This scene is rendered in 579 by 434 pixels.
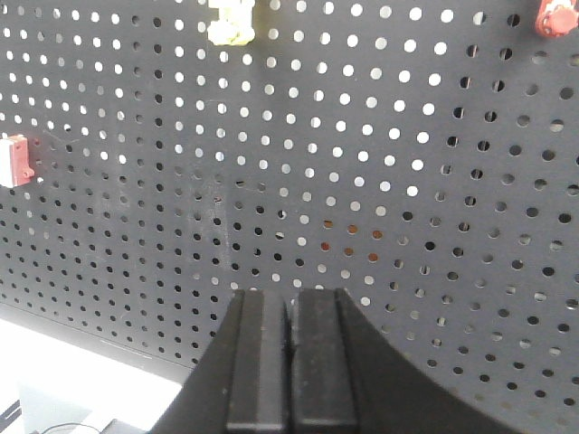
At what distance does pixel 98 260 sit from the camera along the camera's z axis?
0.369m

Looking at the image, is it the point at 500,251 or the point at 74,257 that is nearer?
the point at 500,251

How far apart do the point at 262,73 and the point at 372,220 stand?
11.3cm

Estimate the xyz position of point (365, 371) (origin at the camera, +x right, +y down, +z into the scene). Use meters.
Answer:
(0.013, 0.029, 0.077)

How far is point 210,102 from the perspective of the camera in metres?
0.293

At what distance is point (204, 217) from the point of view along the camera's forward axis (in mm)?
320

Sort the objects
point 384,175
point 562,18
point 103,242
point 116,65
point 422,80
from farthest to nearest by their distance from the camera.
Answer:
point 103,242 > point 116,65 > point 384,175 > point 422,80 > point 562,18

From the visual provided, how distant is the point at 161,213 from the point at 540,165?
9.75 inches

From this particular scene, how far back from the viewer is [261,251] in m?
0.313

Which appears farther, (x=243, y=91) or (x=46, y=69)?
(x=46, y=69)

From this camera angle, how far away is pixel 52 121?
0.340 m

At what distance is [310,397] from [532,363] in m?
0.257

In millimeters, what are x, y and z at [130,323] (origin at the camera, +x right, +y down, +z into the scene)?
(-132, 102, 379)

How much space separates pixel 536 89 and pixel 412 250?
0.111 metres

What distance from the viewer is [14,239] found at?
39.4 cm

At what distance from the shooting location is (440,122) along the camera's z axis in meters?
0.251

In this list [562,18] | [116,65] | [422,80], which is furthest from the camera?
[116,65]

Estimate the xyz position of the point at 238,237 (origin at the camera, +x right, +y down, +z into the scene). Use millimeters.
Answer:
(-35, 25, 316)

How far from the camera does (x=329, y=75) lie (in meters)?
0.264

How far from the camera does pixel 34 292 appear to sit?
0.409 metres

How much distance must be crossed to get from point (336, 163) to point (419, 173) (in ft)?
0.162

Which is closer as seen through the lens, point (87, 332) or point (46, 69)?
point (46, 69)

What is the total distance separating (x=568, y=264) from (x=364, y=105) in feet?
0.475
